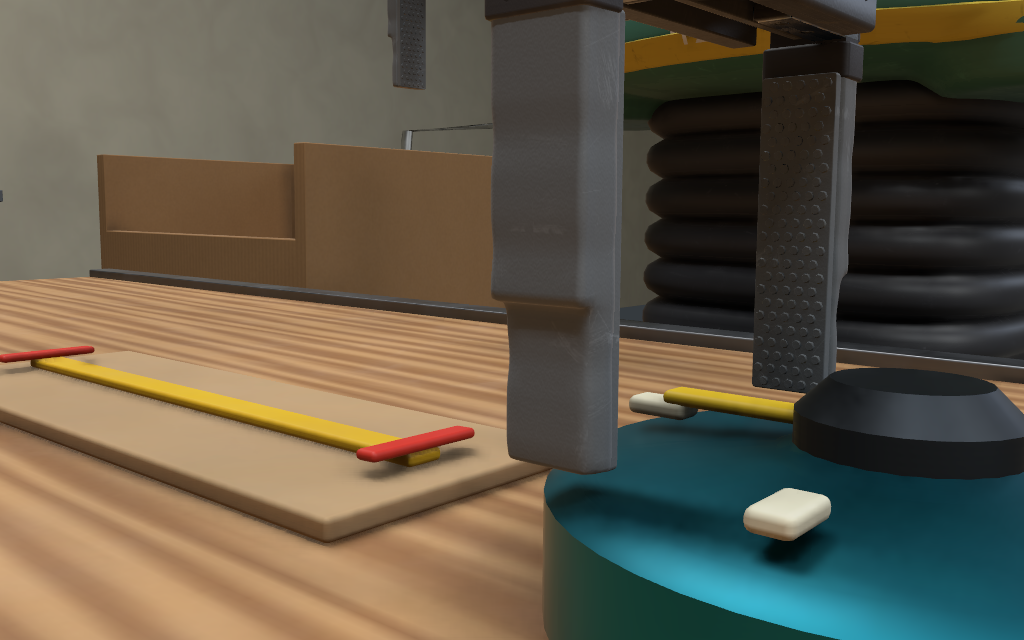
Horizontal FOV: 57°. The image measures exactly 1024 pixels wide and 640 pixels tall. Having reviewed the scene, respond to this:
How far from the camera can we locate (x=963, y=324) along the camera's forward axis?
0.726 m

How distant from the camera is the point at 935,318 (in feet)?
2.365

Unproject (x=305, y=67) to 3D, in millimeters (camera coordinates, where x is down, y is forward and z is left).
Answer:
(-1634, 6071, 1336)

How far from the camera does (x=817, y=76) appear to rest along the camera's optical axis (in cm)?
28.3

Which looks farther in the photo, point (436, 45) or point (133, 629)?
point (436, 45)

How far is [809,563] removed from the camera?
0.164 metres

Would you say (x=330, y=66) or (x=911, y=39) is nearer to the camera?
(x=911, y=39)

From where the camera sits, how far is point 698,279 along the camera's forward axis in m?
0.832

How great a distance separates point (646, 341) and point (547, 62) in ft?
1.702

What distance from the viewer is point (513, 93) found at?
7.74 inches

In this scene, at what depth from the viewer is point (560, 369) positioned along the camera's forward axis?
0.200 meters

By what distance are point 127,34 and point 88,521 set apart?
18.052 ft

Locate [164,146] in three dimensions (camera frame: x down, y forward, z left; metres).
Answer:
(-0.994, 5.375, 1.991)

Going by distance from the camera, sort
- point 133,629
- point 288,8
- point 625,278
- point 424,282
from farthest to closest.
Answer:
point 625,278 > point 288,8 > point 424,282 > point 133,629

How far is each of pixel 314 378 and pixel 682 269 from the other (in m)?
0.422

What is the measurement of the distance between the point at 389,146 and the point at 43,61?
2406mm

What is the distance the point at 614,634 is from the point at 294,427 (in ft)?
0.690

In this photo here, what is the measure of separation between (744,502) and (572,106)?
8.8 cm

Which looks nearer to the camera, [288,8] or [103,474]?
[103,474]

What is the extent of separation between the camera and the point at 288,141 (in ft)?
19.746

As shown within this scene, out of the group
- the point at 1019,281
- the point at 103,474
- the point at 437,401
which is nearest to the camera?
the point at 103,474

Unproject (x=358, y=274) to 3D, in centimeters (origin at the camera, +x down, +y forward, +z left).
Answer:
(-7.9, 162.1, 26.5)

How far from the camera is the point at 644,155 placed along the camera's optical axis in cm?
921.3
